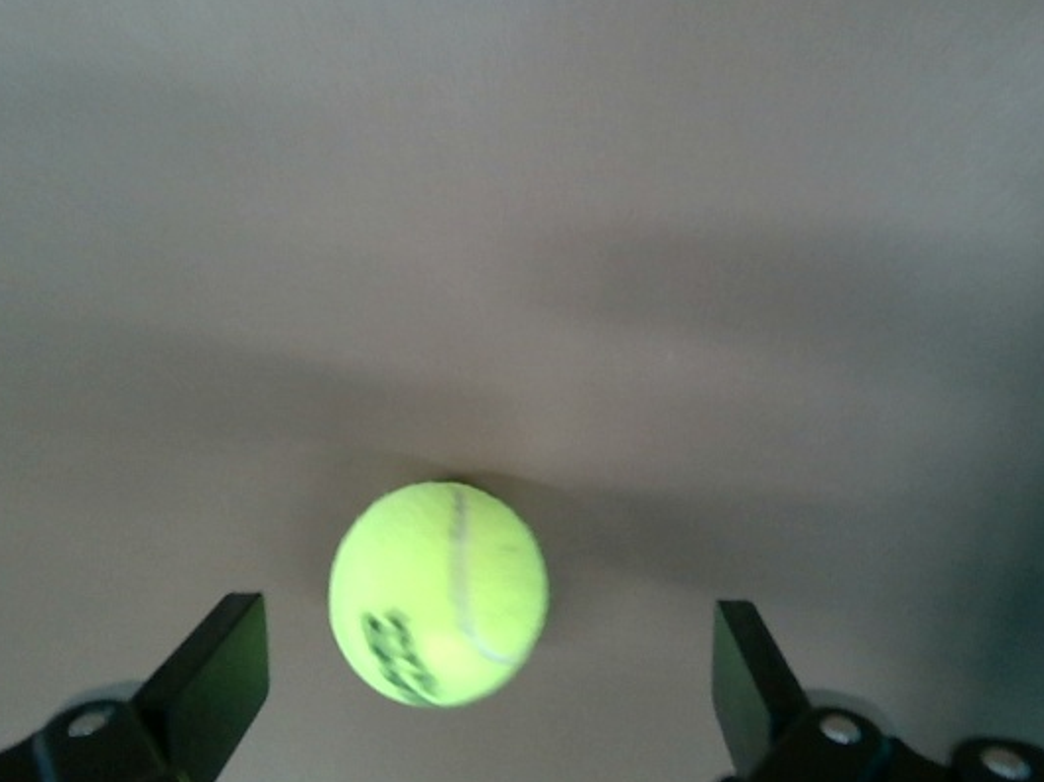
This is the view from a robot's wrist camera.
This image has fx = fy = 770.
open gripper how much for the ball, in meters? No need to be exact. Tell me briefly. Just about 0.07m.
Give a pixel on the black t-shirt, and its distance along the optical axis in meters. I can't tell, because I don't see any black t-shirt.
